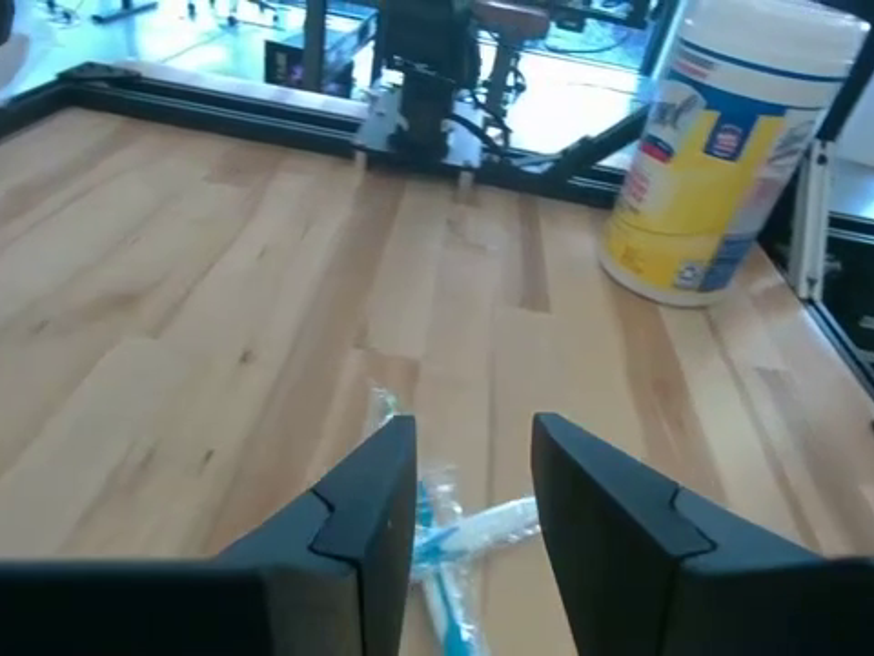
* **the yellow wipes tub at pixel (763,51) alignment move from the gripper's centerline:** right by 194 millimeters; up by 95 millimeters
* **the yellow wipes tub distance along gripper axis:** 296 millimeters
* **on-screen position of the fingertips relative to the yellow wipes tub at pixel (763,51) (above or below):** below
